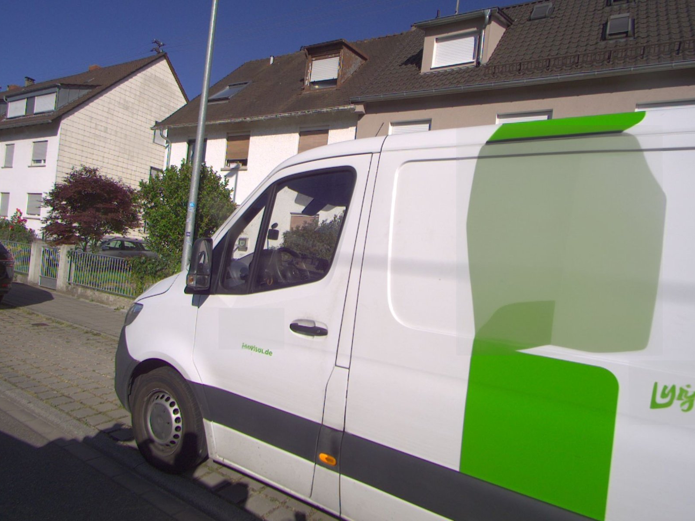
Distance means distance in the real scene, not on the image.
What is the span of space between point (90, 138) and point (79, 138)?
609 mm

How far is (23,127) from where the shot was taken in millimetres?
23286

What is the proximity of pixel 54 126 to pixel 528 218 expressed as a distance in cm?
2643

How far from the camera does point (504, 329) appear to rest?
1839 mm

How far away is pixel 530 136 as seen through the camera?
6.28 feet

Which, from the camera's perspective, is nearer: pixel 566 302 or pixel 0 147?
pixel 566 302

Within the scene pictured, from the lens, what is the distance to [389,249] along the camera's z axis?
215cm

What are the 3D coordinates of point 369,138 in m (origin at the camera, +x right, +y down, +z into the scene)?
(0.12, -0.64, 2.37)

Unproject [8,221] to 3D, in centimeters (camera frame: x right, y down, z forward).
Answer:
(-1893, -212, 2291)

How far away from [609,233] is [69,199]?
15028mm

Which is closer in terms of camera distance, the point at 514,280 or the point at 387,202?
the point at 514,280

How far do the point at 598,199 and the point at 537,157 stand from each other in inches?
11.9

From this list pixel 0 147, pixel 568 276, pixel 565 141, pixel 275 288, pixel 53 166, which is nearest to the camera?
pixel 565 141

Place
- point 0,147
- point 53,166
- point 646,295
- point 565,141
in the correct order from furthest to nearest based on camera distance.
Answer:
point 0,147 → point 53,166 → point 565,141 → point 646,295

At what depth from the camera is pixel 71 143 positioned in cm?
2195

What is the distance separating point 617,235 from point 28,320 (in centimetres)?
816

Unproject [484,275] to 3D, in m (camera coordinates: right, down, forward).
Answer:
(0.60, 0.06, 1.93)

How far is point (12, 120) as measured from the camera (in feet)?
80.8

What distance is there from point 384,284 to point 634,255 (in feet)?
3.29

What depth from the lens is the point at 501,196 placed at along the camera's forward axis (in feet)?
6.31

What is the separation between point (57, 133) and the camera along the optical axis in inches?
849

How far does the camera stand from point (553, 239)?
180 centimetres
